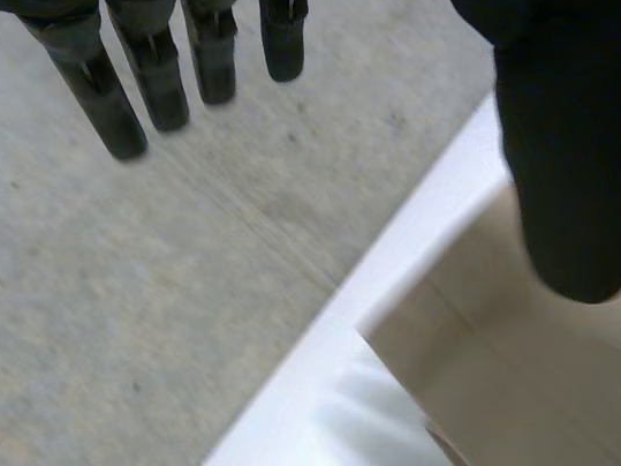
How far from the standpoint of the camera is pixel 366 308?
16.38 inches

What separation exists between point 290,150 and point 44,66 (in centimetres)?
26.9

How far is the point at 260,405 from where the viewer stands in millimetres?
429

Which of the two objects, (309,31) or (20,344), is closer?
(20,344)

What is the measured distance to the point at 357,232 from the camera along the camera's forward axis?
52.6 cm

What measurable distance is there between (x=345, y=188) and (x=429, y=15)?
0.893 feet

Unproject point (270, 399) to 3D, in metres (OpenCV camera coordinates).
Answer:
(-0.039, 0.159, 0.425)

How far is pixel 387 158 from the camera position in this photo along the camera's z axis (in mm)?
554

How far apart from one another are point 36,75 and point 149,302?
0.848 feet

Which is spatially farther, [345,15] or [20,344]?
[345,15]

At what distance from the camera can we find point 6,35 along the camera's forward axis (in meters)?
0.452

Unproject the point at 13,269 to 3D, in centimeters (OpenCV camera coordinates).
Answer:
(-28.4, 3.5, 41.9)

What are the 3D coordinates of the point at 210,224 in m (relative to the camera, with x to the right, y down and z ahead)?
(-0.107, -0.009, 0.480)

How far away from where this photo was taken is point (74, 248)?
0.437 meters

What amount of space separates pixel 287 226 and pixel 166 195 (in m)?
0.133

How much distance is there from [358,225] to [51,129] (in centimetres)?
34.1

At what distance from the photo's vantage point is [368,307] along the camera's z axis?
0.416 metres

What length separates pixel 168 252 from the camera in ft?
1.518

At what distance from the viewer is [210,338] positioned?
46.0 cm

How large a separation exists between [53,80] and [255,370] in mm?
364
